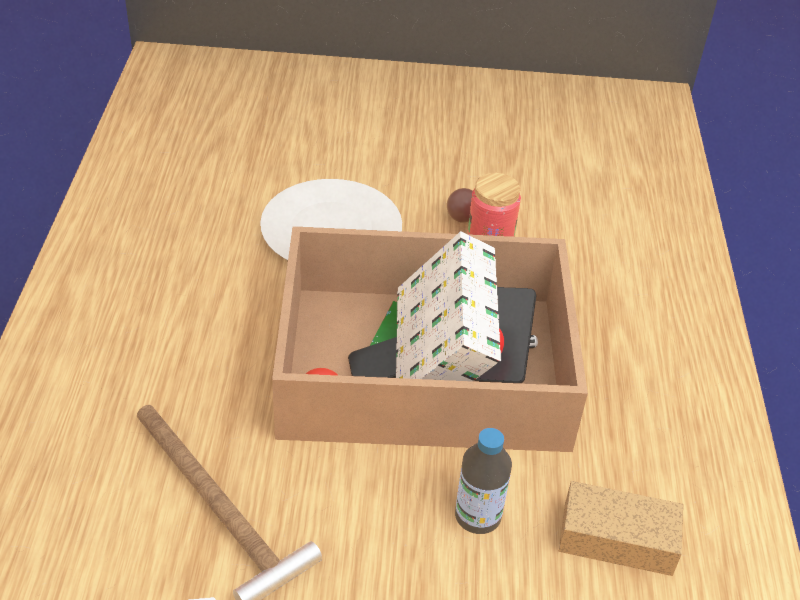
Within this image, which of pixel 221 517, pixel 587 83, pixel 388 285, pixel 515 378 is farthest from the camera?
pixel 587 83

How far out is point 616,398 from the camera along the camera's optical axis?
5.033 feet

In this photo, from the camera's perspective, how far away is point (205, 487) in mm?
1360

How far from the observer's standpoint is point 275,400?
1.40 metres

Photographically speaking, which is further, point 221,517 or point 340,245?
point 340,245

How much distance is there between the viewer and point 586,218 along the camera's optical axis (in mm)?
1821

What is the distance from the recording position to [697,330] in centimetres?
164.1

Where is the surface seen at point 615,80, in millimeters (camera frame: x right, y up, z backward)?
(424, 432, -2135)

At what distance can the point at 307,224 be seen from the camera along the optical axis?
176.7 cm

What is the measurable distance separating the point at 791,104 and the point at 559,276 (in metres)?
2.11

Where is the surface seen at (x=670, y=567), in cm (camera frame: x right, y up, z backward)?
(32.8, -32.5, -131.8)

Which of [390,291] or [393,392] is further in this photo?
[390,291]

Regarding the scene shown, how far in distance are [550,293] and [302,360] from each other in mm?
386

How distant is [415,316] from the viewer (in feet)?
4.91

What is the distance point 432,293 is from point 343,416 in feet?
0.69

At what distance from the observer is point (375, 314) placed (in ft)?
5.34

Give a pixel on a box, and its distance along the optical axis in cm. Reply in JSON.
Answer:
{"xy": [450, 314], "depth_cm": 141.6}

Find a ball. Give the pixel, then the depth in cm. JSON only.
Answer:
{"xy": [460, 204], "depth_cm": 175.7}

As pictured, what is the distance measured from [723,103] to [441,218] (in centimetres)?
184.4
